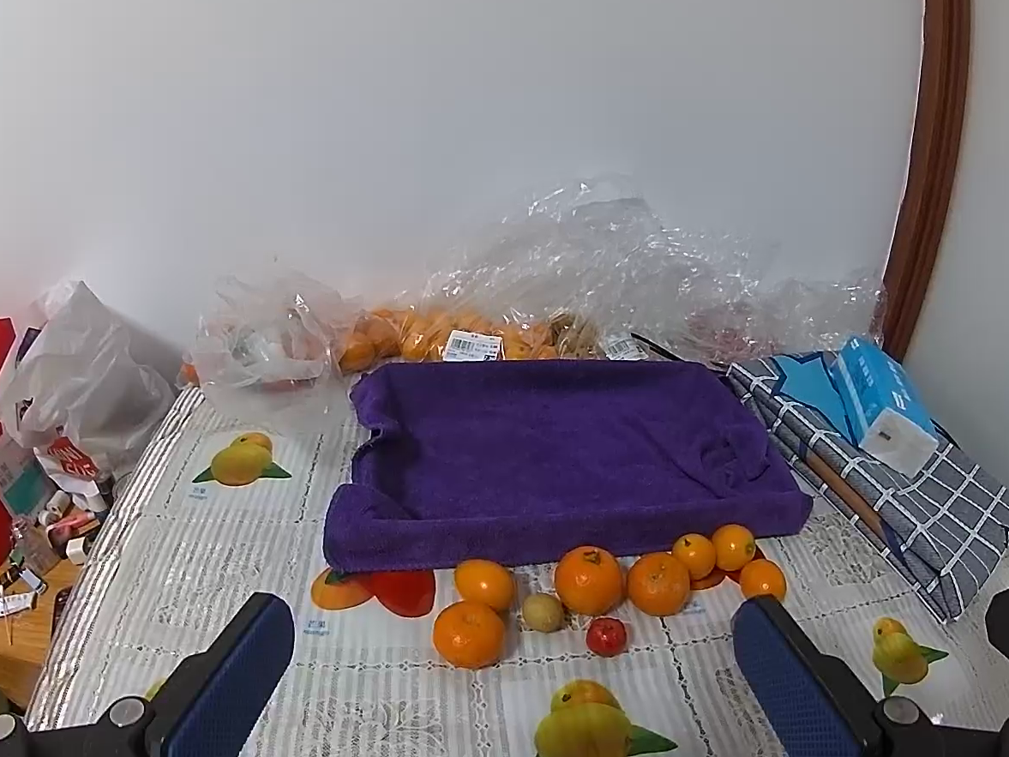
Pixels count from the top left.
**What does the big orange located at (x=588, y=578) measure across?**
Just about 42 millimetres.

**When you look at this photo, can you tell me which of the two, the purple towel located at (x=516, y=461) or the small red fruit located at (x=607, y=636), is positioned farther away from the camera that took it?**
the purple towel

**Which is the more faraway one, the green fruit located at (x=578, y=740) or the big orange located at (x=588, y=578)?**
The big orange is further.

